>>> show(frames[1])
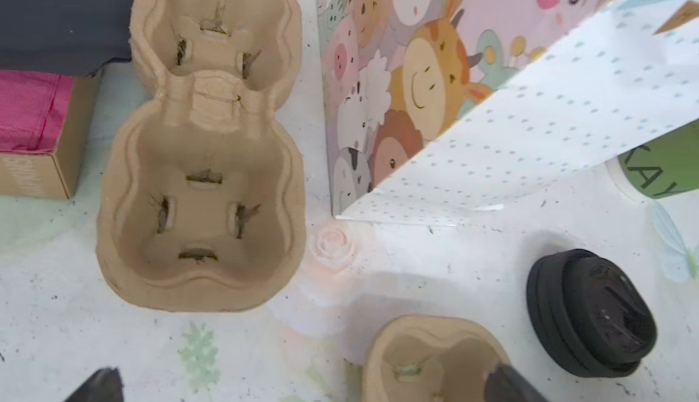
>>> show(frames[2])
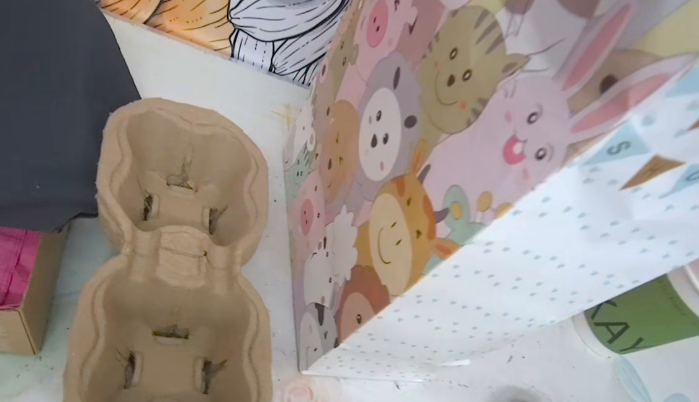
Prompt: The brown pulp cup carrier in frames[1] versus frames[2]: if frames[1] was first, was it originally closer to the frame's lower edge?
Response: no

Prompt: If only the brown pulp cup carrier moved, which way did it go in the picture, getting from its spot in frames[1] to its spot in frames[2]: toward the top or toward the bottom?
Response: toward the bottom

